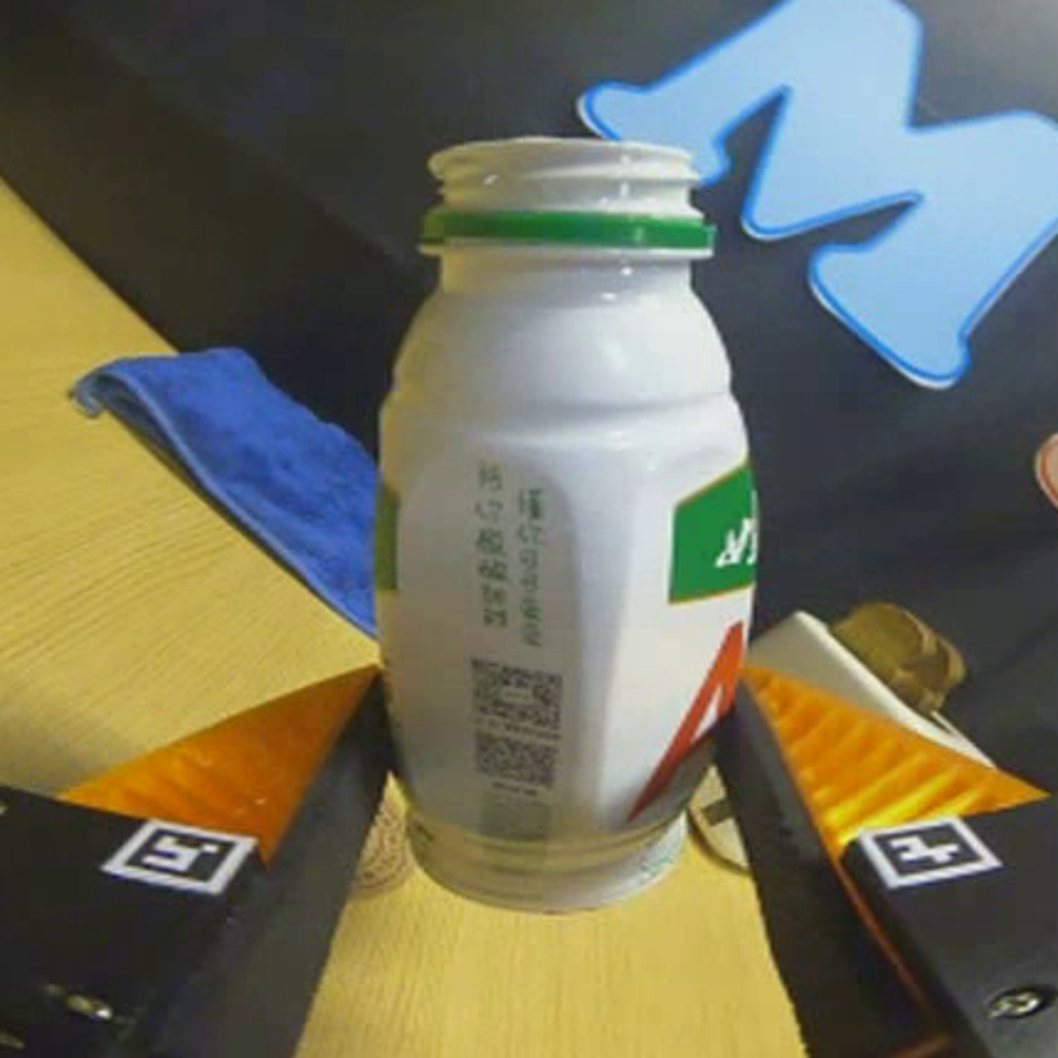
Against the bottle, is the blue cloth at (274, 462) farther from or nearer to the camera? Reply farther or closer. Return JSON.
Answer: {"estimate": "farther"}
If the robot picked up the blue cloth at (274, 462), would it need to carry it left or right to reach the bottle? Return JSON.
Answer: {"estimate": "right"}
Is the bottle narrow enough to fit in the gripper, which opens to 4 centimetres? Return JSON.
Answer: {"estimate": false}
